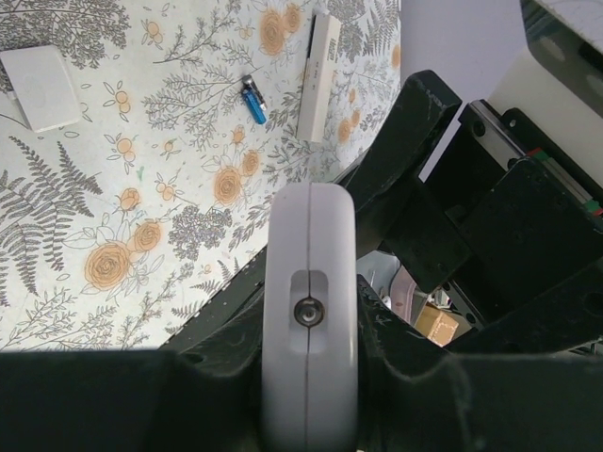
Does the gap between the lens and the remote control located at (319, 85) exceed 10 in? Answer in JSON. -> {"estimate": true}
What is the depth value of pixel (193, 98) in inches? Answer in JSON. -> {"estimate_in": 14.9}
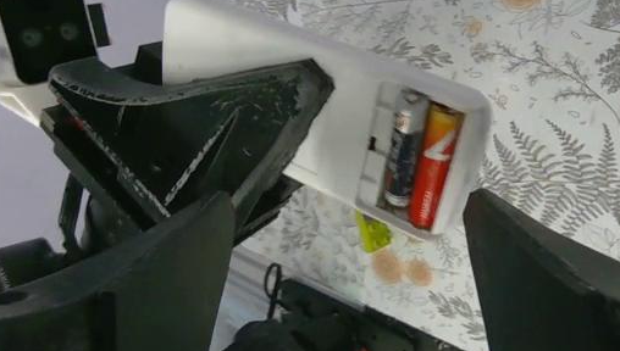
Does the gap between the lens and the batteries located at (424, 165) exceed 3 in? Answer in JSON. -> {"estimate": true}
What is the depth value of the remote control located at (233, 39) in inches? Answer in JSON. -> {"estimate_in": 7.5}
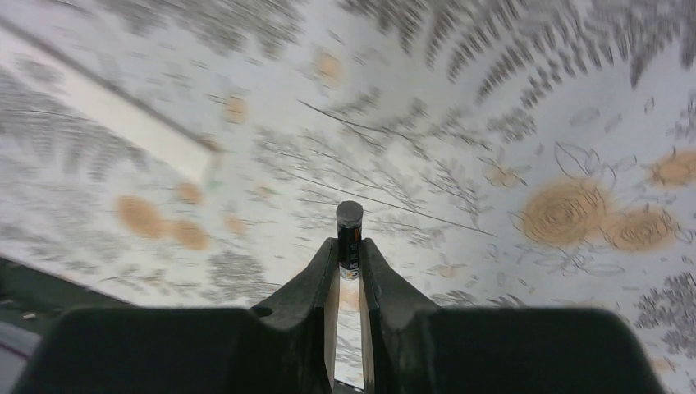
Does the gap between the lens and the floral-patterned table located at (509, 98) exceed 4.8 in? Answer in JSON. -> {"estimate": true}
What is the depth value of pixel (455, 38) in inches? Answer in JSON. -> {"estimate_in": 6.5}
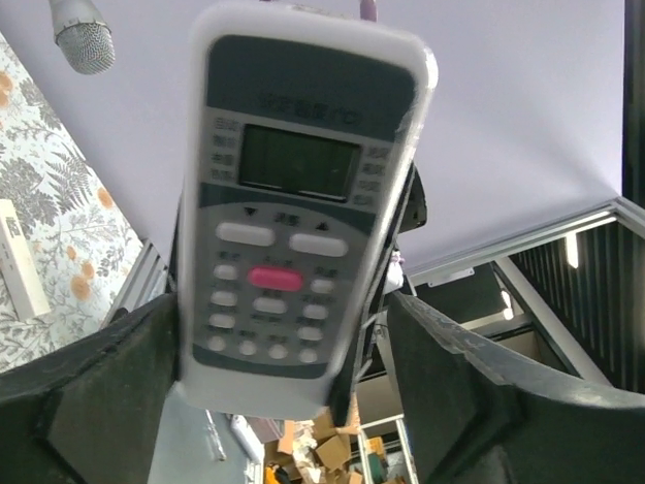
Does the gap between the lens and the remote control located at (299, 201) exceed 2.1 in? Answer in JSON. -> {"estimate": true}
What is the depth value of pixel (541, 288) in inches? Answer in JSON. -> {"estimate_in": 173.5}
